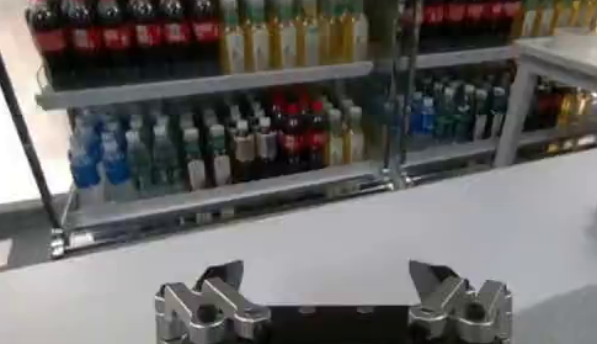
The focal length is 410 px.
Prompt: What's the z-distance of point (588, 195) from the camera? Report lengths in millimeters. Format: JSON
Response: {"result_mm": 449}

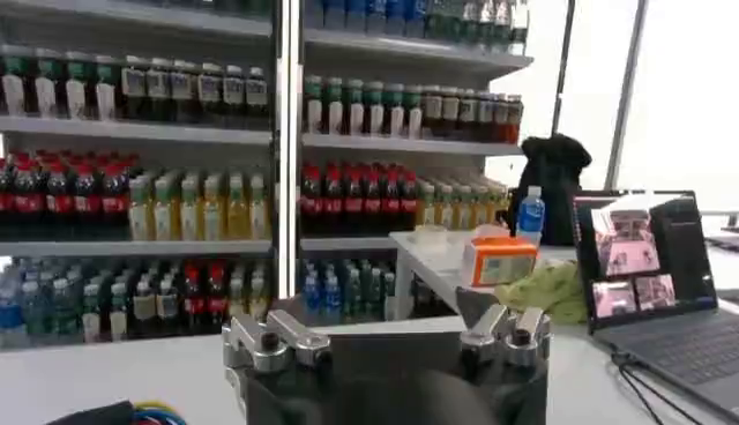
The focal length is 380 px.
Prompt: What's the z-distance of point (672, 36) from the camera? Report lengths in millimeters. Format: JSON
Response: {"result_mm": 2251}

